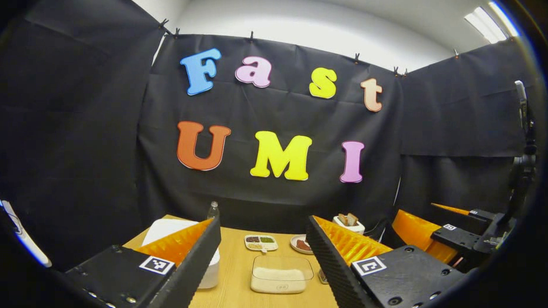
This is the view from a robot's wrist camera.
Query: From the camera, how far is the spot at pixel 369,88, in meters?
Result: 1.072
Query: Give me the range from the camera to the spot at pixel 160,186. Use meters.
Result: 0.952
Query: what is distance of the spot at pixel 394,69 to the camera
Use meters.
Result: 1.108
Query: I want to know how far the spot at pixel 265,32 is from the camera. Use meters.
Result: 1.000
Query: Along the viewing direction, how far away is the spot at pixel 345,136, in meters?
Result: 1.093
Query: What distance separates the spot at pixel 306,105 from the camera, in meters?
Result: 1.061
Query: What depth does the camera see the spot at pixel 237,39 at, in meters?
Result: 0.974
